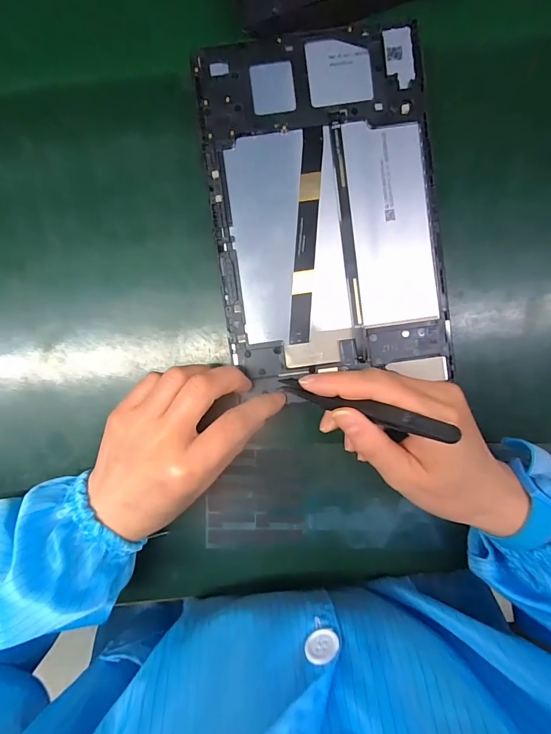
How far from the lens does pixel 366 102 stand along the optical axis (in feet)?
0.834

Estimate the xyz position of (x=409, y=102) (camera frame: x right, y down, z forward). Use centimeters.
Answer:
(8.8, -17.4, 25.0)

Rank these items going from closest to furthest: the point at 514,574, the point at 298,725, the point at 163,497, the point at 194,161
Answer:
the point at 298,725, the point at 163,497, the point at 514,574, the point at 194,161

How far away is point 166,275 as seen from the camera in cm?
28.7

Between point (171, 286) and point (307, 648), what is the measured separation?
0.252 meters

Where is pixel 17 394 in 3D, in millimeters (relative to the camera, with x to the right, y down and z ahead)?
(-197, 21, 290)

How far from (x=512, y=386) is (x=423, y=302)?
0.341 ft

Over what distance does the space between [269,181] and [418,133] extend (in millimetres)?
106

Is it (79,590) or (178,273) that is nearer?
(79,590)

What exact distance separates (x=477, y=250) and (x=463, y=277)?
0.072 ft

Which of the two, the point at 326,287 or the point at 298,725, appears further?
the point at 326,287

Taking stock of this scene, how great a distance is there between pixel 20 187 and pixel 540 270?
39.4 cm

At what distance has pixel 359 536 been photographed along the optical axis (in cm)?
30.3

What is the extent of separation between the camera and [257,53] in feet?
0.828

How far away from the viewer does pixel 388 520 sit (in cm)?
30.0

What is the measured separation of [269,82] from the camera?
0.253m

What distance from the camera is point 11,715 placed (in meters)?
0.200

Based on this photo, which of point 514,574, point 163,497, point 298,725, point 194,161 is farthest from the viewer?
point 194,161

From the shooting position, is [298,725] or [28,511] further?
[28,511]

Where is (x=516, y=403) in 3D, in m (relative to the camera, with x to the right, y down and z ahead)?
(0.184, 0.028, 0.291)

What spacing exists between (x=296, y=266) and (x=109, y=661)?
11.01 inches

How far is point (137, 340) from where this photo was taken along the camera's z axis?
11.42 inches

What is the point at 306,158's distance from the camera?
0.257 metres
